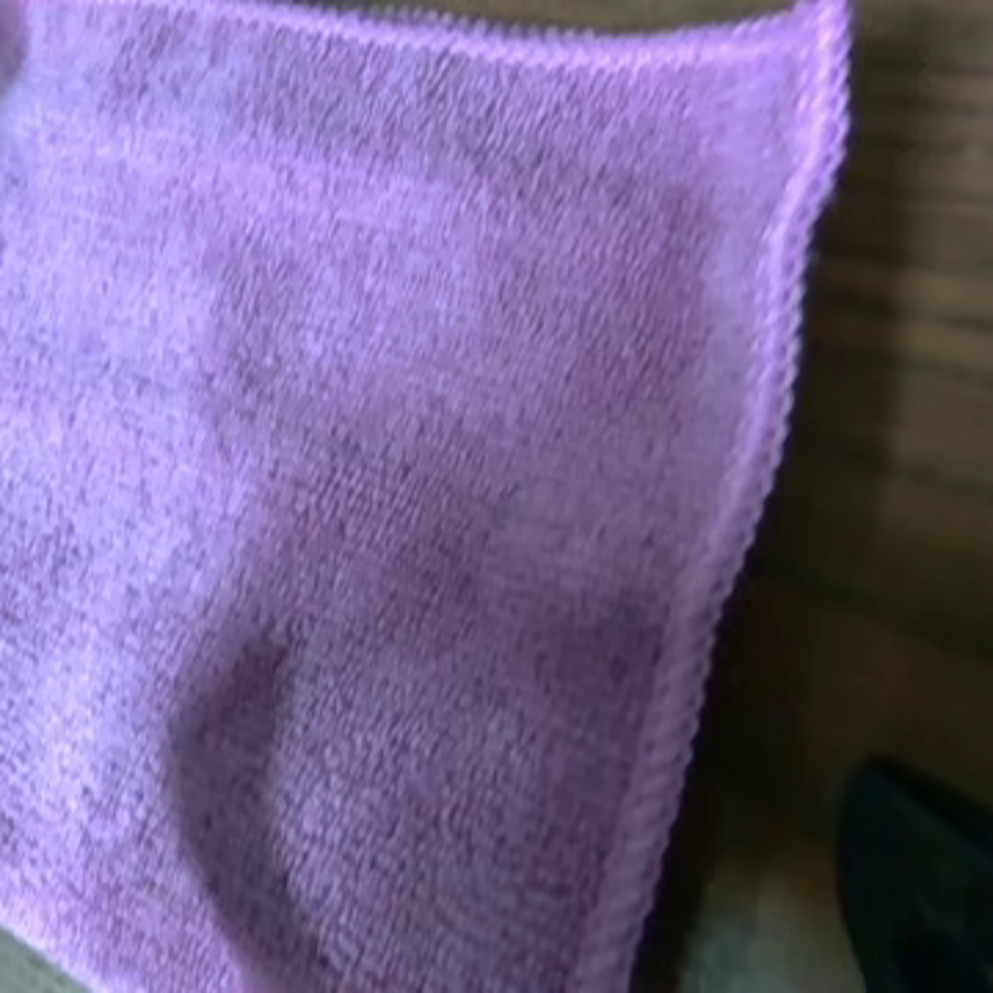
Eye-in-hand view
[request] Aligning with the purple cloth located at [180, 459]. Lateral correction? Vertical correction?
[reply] 3.5 cm to the left, then 1.7 cm up
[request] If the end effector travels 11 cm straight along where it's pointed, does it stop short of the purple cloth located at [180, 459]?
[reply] No
